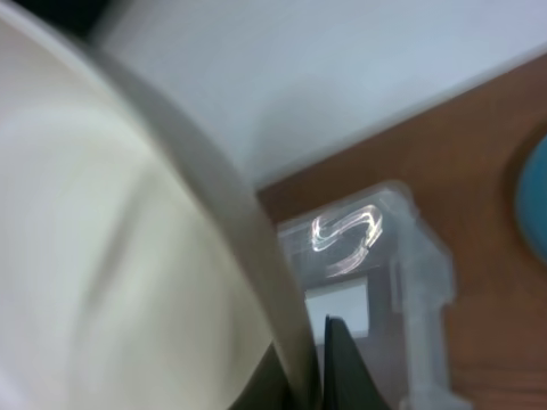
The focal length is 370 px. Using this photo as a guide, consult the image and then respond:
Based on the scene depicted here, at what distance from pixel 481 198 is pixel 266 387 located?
0.431 m

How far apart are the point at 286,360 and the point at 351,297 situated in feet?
1.475

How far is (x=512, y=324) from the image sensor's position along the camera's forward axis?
342 millimetres

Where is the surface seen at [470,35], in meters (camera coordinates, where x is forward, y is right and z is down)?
(0.442, 0.248, -0.213)

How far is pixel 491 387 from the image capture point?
0.335 metres

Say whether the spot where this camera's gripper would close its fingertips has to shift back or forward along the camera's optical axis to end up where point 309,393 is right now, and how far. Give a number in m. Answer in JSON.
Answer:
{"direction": "back", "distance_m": 0.026}

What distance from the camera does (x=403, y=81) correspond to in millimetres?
521

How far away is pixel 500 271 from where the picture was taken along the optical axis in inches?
14.51

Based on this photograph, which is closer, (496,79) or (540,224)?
(540,224)

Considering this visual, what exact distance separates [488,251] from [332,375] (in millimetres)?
390

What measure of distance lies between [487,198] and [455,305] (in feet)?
0.424

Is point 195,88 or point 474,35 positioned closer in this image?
point 474,35

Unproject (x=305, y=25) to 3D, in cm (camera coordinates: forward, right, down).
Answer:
(46.8, 4.2, -22.9)

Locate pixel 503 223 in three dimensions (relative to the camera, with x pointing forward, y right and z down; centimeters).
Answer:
(38.6, 25.3, 2.1)

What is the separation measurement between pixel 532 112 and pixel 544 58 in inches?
3.02

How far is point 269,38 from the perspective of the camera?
1.621 ft

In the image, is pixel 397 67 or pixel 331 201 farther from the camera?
pixel 331 201

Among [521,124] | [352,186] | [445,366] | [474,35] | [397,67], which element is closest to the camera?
[445,366]

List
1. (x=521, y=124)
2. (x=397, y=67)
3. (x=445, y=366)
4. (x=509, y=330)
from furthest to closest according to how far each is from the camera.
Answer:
(x=397, y=67) → (x=521, y=124) → (x=445, y=366) → (x=509, y=330)

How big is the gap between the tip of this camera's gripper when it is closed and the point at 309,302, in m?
0.468

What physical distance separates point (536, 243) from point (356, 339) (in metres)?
0.237

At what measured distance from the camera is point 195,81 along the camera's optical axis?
58.7cm

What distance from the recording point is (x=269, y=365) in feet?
0.229

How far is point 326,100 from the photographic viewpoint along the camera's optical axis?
0.579m

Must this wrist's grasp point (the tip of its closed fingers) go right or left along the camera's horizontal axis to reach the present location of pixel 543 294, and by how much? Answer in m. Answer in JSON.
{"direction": "right", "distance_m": 0.251}

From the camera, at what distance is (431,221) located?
17.82 inches

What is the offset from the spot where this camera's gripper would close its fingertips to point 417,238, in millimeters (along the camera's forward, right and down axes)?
(232, 124, -4)
